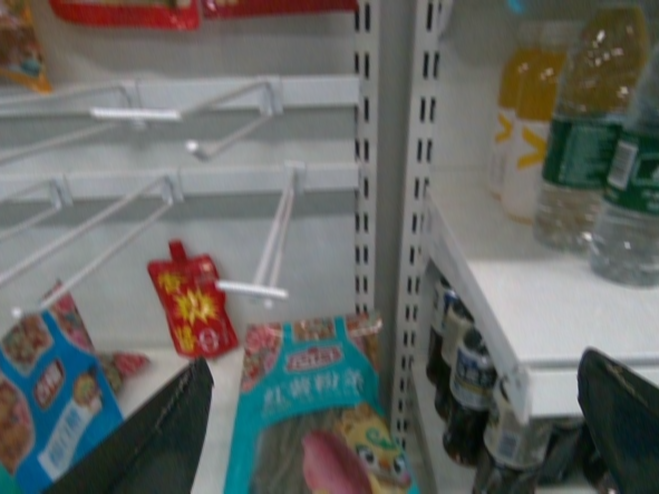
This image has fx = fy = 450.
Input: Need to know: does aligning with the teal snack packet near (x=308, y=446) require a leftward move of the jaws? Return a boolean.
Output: true
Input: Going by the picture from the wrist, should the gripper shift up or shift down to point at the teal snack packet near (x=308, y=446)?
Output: down
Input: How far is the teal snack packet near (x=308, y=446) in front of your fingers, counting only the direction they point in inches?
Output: 9.1 inches
